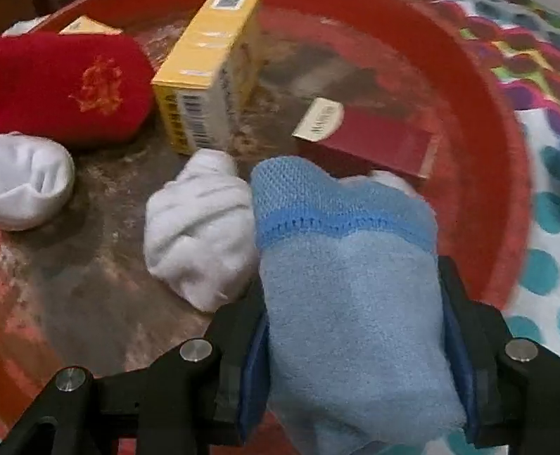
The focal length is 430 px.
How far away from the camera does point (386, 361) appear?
3.07 inches

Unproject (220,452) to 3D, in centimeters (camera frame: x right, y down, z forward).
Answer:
(-2.5, 8.5, 14.7)

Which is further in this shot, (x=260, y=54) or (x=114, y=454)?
(x=260, y=54)

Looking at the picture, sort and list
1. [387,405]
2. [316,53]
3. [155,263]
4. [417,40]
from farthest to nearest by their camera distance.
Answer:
[316,53]
[417,40]
[155,263]
[387,405]

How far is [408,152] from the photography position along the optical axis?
182mm

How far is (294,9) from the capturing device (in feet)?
0.942

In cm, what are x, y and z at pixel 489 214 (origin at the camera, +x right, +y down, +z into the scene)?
(9.1, -0.4, 17.5)

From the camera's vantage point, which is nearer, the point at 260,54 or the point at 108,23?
the point at 260,54

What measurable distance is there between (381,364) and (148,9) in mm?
306

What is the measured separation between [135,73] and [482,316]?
212mm

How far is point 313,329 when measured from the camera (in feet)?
0.278

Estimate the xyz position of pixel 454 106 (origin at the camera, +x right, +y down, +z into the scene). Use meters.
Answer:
(0.098, -0.067, 0.224)

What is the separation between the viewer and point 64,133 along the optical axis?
0.669 feet

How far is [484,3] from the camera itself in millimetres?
292

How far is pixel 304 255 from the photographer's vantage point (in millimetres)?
90

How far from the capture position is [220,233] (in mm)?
168

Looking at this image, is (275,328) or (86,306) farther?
(86,306)

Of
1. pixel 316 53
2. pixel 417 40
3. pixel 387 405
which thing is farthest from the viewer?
pixel 316 53

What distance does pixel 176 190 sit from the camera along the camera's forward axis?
18.0 cm

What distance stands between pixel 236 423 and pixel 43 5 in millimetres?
1175

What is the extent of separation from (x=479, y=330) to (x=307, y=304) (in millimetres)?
36

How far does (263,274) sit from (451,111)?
0.595ft

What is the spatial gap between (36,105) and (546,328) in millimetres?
265
